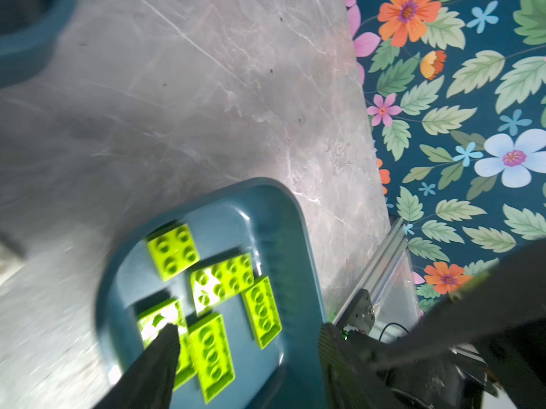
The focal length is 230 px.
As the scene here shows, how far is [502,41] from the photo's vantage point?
1.130 feet

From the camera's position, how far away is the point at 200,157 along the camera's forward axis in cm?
20.9

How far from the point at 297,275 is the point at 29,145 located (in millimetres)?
226

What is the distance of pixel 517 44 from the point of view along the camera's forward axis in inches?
13.34

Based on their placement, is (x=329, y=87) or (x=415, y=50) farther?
(x=415, y=50)

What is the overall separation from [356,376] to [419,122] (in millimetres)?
474

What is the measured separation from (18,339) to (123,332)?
0.057 metres

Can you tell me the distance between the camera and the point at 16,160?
4.90 inches

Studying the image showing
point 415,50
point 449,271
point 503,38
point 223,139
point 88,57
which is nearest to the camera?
point 88,57

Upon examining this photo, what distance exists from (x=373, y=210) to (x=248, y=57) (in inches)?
13.59

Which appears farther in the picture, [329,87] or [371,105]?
[371,105]

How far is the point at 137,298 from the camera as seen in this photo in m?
0.166

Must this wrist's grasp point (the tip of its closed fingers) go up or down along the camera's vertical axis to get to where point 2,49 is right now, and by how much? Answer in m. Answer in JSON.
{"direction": "up", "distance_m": 0.109}

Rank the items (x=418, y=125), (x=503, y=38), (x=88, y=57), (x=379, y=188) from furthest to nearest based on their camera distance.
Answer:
1. (x=379, y=188)
2. (x=418, y=125)
3. (x=503, y=38)
4. (x=88, y=57)

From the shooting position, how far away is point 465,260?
1.645 feet

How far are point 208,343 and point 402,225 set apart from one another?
0.491 meters

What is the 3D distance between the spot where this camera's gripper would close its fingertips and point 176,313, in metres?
0.114

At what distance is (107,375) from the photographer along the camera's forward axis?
155 millimetres

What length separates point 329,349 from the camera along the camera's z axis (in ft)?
0.288

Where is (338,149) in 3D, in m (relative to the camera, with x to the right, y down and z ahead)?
(0.102, -0.082, 0.376)

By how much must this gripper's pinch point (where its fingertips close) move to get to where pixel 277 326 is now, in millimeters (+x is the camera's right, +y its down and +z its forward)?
(13, 76, 163)

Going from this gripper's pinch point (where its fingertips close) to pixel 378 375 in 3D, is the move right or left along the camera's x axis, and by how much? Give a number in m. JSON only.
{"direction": "right", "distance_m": 0.128}

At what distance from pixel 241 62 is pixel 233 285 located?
0.704 ft

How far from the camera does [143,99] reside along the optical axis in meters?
0.174

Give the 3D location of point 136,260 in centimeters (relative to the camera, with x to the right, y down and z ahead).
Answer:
(-10.5, 4.0, 16.6)

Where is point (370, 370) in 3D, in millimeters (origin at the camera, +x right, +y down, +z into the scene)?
(28, 46, 70)

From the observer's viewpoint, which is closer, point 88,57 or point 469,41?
point 88,57
